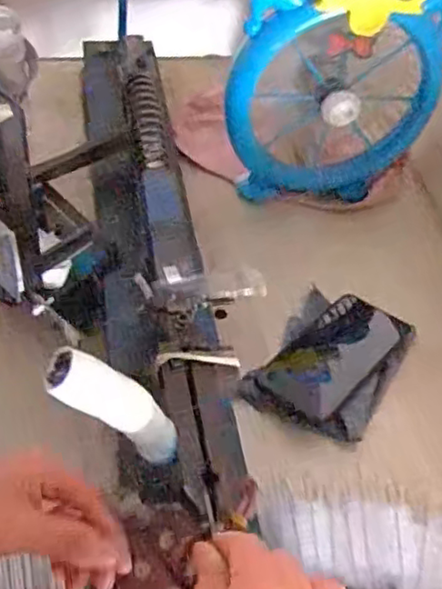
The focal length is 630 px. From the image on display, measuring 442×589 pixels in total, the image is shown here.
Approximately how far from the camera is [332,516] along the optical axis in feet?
1.49

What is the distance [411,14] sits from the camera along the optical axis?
0.63 metres

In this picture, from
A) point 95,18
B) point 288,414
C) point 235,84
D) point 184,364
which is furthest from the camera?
point 95,18

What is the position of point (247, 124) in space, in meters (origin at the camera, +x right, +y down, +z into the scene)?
(0.029, -0.192, 0.715)

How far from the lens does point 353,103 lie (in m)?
0.67

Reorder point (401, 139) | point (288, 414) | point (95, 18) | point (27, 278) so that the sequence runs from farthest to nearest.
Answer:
point (95, 18), point (401, 139), point (288, 414), point (27, 278)

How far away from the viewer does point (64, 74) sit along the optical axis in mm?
886

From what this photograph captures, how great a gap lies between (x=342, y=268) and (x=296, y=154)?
0.488ft

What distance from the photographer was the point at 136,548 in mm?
442

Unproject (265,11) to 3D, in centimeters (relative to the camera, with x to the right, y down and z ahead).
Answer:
(4.2, -28.0, 62.4)

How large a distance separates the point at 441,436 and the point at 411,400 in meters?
0.05

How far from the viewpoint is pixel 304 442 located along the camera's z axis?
1.963 ft

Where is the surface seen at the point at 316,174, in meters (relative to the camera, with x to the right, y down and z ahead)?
(0.113, -0.145, 0.772)

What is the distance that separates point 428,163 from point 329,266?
0.526ft

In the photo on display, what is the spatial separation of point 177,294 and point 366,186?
39.4 centimetres

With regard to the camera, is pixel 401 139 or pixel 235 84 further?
pixel 401 139

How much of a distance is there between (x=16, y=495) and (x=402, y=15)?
22.09 inches

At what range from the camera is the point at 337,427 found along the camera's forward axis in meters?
0.59

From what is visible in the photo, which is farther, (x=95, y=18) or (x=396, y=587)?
(x=95, y=18)

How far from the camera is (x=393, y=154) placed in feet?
2.48

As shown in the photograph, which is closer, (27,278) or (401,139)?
(27,278)

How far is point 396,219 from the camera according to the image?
2.492ft

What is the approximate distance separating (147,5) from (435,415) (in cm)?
90.8
